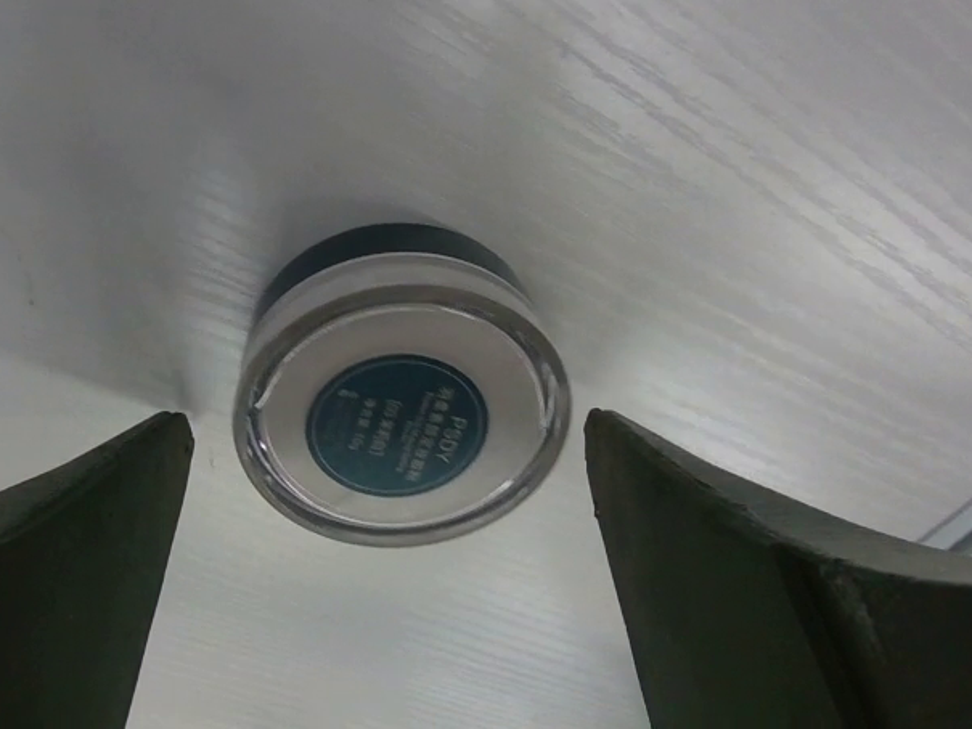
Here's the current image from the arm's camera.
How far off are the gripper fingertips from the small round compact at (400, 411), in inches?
0.7
